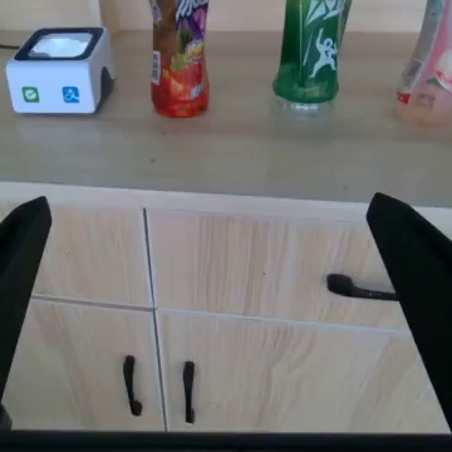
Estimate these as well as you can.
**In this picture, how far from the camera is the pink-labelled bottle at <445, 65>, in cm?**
39 cm.

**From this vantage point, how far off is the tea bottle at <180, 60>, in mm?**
419 mm.

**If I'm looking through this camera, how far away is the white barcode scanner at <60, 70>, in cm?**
45 cm.

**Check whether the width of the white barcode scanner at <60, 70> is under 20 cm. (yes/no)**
Yes.

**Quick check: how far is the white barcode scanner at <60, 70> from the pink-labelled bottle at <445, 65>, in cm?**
39 cm.

